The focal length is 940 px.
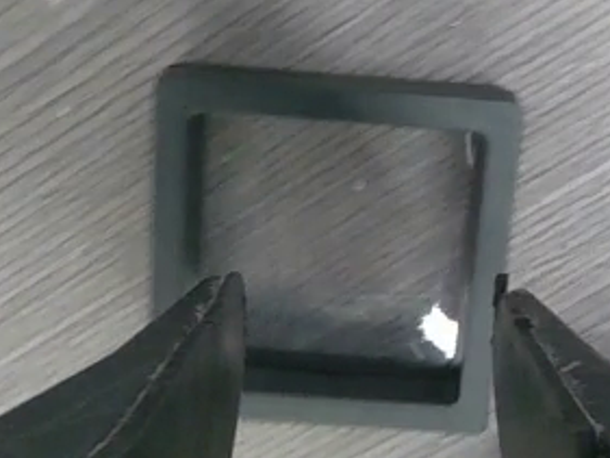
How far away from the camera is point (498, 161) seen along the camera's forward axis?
7.06 inches

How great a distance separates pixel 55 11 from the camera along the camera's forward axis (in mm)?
196

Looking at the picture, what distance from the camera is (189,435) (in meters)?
0.11

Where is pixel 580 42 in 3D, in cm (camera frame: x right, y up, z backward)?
(5.6, 3.8, -18.7)

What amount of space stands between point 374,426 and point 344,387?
1.0 cm

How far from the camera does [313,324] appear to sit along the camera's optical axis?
0.21m

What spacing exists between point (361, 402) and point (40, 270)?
7.6 cm

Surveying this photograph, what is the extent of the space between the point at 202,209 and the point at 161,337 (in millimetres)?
86

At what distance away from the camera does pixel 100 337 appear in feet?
0.70

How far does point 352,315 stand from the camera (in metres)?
0.21

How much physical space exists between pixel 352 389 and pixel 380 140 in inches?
2.11

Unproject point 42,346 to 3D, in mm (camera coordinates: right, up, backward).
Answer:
(-58, -26, -217)

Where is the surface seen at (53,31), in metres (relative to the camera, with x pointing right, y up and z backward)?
(-0.051, 0.041, -0.197)

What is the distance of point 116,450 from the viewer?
0.277 feet

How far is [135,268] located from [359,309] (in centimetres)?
5.0

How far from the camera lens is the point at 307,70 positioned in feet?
0.65

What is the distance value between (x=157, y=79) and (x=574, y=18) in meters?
0.08

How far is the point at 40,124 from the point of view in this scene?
0.665ft
